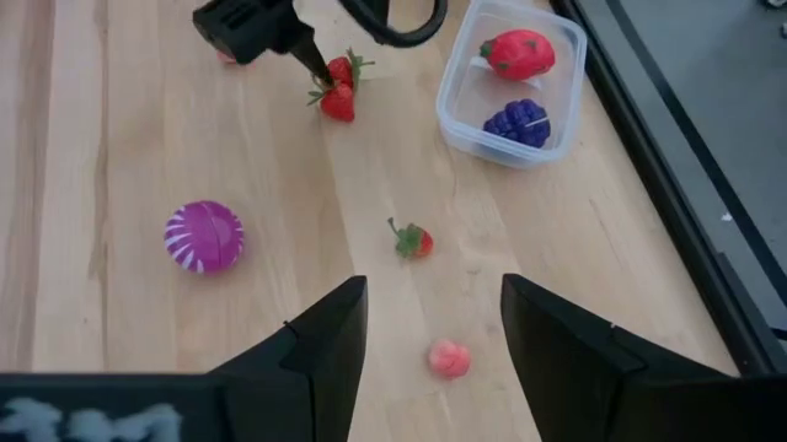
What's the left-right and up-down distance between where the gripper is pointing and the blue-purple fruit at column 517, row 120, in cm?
9.6 to the right, then 1.8 up

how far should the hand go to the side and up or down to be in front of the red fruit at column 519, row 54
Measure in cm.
10.9 to the right, then 7.5 up

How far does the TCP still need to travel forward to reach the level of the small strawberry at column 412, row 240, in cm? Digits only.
20.9

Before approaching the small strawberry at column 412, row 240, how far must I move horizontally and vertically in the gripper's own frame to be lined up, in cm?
0.2 to the right, then 7.3 down

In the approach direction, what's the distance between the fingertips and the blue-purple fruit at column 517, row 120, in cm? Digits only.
26.5

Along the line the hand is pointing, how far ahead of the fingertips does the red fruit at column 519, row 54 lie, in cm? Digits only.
32.3

